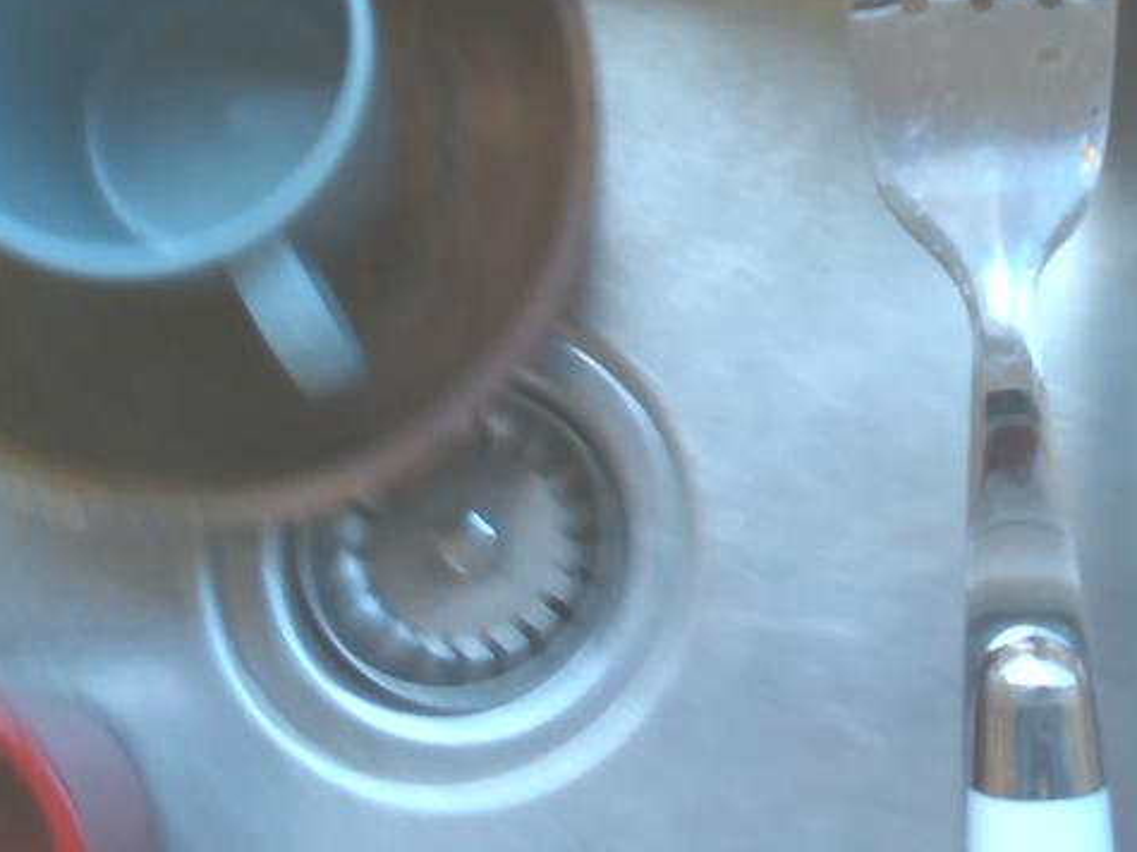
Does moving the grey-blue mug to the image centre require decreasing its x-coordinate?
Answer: No
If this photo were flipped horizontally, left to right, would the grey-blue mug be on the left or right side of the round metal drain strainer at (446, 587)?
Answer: Right
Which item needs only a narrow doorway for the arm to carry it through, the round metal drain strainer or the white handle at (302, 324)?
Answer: The white handle
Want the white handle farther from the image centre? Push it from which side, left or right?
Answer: Right
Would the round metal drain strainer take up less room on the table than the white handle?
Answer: No
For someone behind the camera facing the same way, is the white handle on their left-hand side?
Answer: Yes
